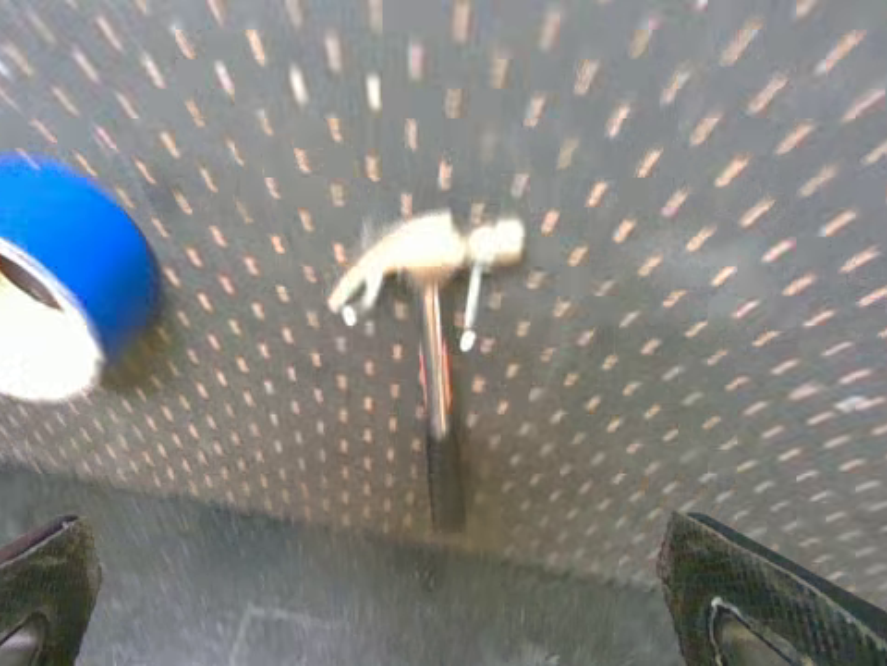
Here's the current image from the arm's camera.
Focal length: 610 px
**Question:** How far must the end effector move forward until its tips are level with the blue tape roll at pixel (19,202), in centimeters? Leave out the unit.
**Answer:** 15

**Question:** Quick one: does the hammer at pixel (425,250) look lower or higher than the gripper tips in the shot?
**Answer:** higher

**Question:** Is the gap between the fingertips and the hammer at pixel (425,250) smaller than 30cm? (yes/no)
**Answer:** yes

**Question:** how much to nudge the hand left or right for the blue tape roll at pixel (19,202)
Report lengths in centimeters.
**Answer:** left 14

